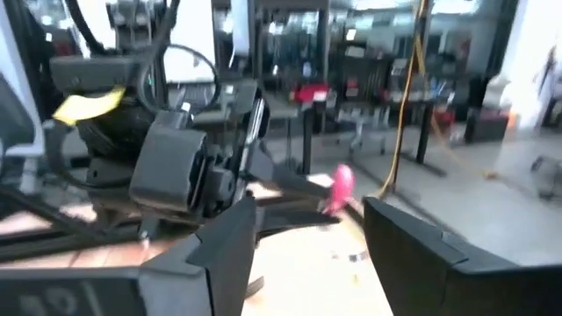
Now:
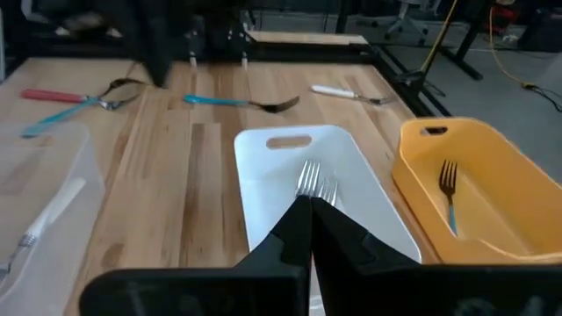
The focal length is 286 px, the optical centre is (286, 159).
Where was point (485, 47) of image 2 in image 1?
[438, 146]
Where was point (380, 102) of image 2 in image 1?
[358, 257]
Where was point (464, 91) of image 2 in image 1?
[435, 190]
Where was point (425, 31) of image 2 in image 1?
[382, 141]
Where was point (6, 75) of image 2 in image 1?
out of view
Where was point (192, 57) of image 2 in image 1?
[144, 239]
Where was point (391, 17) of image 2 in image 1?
[350, 134]
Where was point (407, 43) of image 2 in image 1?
[370, 154]
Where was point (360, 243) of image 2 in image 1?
on the gripper
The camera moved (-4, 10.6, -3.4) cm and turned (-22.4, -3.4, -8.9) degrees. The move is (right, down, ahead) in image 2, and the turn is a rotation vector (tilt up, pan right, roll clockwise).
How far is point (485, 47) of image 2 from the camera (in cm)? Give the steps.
In image 1: (438, 146)
Lens distortion: small
Corrected for the turn = (438, 146) rotated by (22.4, 3.4, 8.9) degrees = (484, 53)
Shift in y = 53 - 47 = 6 px, too small to triangulate
Depth ≈ 339.6 cm
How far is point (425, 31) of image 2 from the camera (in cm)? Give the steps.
In image 1: (382, 141)
Lens distortion: small
Corrected for the turn = (382, 141) rotated by (22.4, 3.4, 8.9) degrees = (423, 38)
Shift in y = 38 - 31 = 7 px, too small to triangulate
Depth ≈ 323.3 cm
